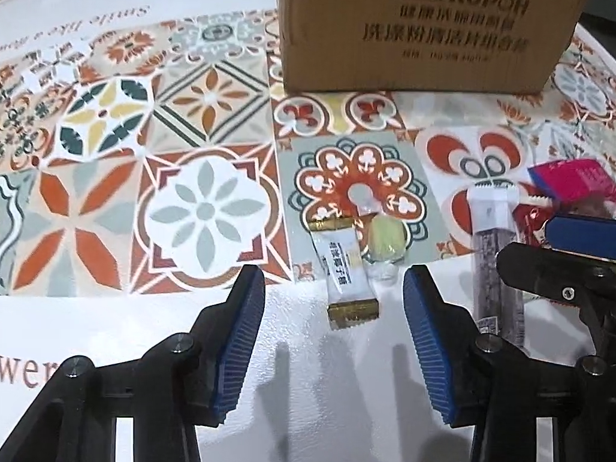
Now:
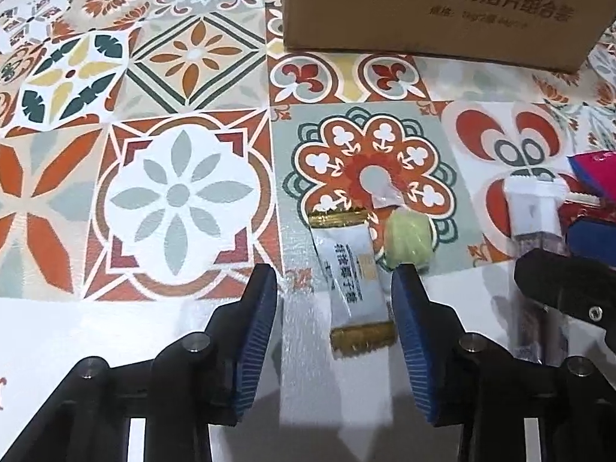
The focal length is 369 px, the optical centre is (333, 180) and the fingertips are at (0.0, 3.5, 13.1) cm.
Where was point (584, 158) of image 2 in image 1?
[542, 168]
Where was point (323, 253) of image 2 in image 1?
[321, 249]
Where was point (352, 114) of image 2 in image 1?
[341, 144]
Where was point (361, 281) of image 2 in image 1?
[349, 269]
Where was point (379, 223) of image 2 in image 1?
[364, 227]
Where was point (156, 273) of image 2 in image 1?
[190, 271]
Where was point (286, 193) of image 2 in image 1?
[291, 207]
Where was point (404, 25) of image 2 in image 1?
[381, 68]
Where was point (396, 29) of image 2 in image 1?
[375, 71]
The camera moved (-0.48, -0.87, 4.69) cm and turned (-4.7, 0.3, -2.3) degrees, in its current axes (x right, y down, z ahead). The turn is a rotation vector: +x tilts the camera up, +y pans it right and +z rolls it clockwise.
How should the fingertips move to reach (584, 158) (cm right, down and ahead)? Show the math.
Match in image 1: (542, 168)
Lens distortion: too large to triangulate
Depth by eye: about 18.8 cm
Right of the camera: about 15.4 cm
Down from the camera: about -1.4 cm
From the fingertips = (right, down, depth) - fingertips = (15.4, -1.4, 18.8) - (0.0, 3.5, 13.1) = (15.4, -4.9, 5.7) cm
Would the fingertips close on that exact spot? no
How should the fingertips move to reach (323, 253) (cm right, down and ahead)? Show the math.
Match in image 1: (321, 249)
Lens distortion: small
Without the rotation = (321, 249) rotated by (4.7, -0.3, 2.3) degrees = (317, 218)
Shift in y = 218 - 253 = -35 px
Pixels from centre = 218 - 180 = 38 px
Depth = (focal length * move down - pixels from centre * move ahead) / shift = (369 * (-0.87) - 38 * 4.69) / (-35) = (-321.03 - 178.22) / (-35) = -499.25 / (-35) = 14.3 cm
Right of the camera = (x - centre x) * depth / focal length = (323 - 333) * 14.3 / 369 = -0.4 cm
Down from the camera = (y - centre y) * depth / focal length = (253 - 180) * 14.3 / 369 = 2.8 cm
From the fingertips = (right, down, depth) - fingertips = (-0.4, 2.8, 14.3) - (0.0, 3.5, 13.1) = (-0.4, -0.7, 1.2) cm
Would the fingertips close on that exact spot? maybe
